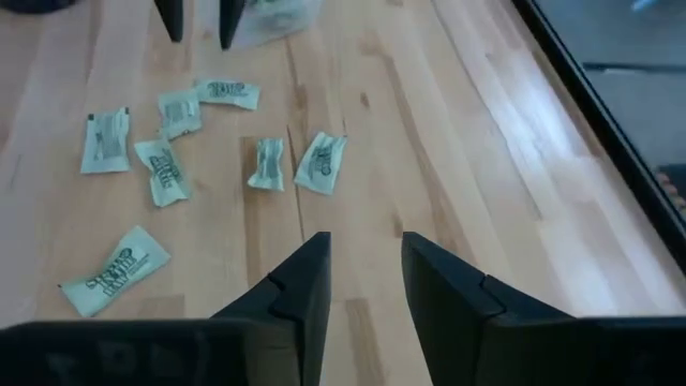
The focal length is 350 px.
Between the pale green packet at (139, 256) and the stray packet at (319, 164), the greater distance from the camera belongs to the stray packet.
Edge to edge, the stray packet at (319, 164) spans 3 cm.
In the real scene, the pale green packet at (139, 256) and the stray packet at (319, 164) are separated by 16 cm, point to point.
